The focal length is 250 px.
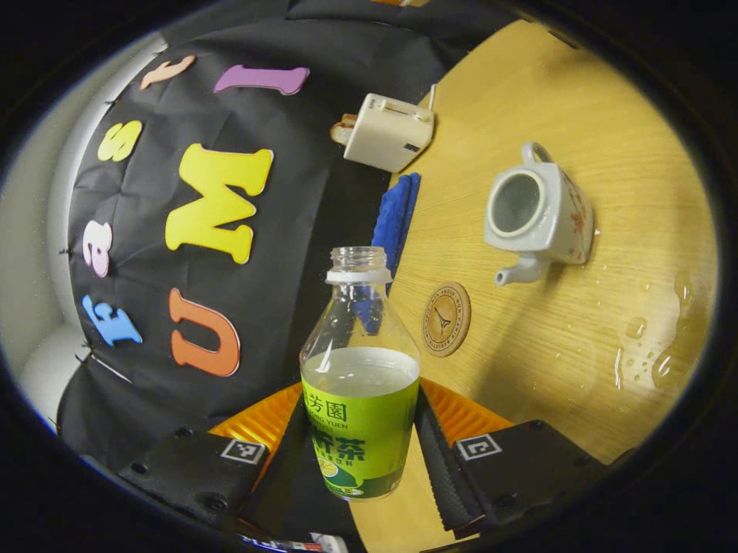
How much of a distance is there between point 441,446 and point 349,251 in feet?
0.312

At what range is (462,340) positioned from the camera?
8.15 inches

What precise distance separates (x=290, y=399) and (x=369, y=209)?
0.561 metres

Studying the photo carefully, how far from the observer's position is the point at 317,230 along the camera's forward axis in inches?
22.72

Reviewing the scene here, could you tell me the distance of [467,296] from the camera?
0.219 metres

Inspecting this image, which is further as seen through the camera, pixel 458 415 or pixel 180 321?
pixel 180 321

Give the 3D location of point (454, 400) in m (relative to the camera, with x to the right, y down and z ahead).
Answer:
(0.042, 0.067, 0.099)

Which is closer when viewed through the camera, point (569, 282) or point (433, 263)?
point (569, 282)

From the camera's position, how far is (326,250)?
0.593 meters

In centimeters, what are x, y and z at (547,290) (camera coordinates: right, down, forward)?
(12.0, 1.0, 13.3)

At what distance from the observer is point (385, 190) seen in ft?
1.961

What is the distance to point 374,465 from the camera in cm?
8.7

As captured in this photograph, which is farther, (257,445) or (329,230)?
(329,230)

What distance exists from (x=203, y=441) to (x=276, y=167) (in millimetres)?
626

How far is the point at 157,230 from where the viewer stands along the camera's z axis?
1.634 ft

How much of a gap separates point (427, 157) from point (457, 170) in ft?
0.430

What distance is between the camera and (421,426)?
94mm
